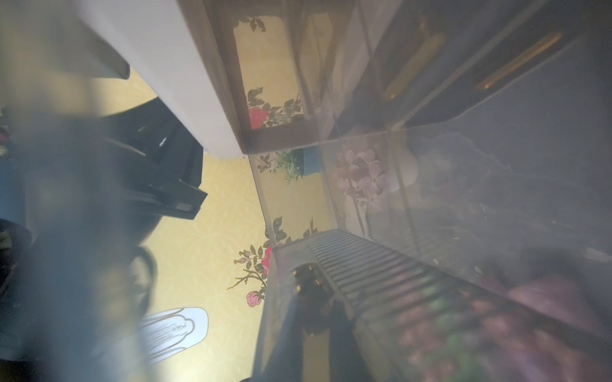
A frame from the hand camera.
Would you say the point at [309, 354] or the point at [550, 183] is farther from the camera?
point at [550, 183]
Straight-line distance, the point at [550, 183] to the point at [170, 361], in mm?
897
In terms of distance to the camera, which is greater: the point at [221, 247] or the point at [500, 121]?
point at [221, 247]
